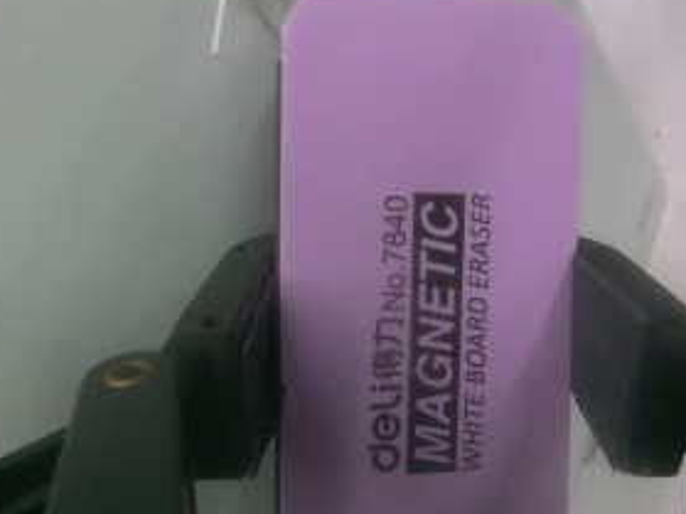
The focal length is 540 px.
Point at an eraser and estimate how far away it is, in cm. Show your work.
Position in the image: (433, 84)
Edge pixels: (278, 261), (568, 265)
Apparent size = √((568 − 278)² + (265 − 261)²) = 290 px
Physical size ≈ 4.7 cm
Distance = focal length × physical size / apparent size = 540 × 4.7 / 290 = 8.8 cm
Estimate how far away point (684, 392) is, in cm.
7.0
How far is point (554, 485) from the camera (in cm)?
8.8
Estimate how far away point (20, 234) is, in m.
0.094
